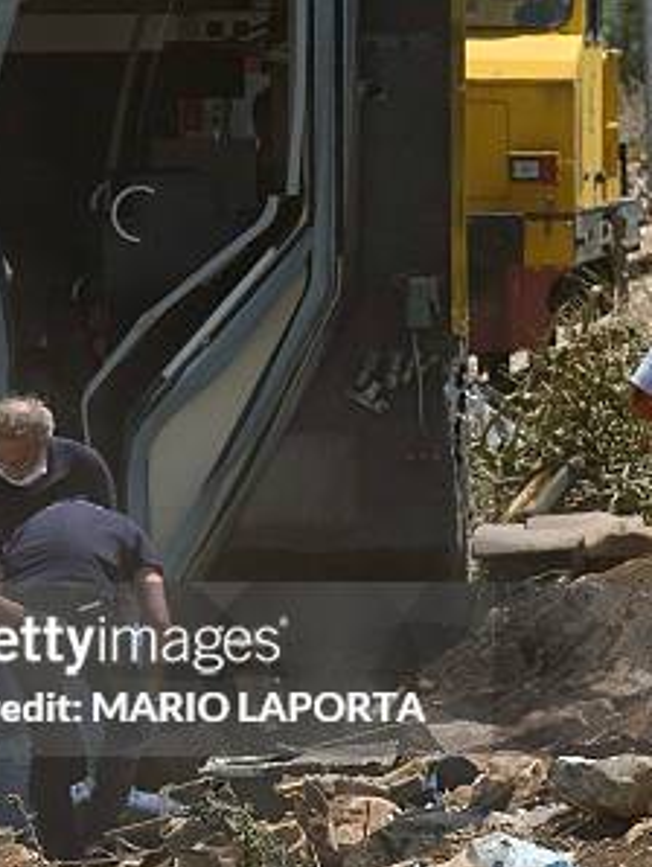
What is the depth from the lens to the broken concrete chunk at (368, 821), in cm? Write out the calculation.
Edge pixels: (328, 814), (399, 814)
Physical size parallel to the image plane ~ 19.2 cm
Apparent size = 399 - 328 = 71 px
Focal length ~ 5550 px
Distance = focal length * physical size / apparent size = 5550 * 19.2 / 71 = 1500.8 cm
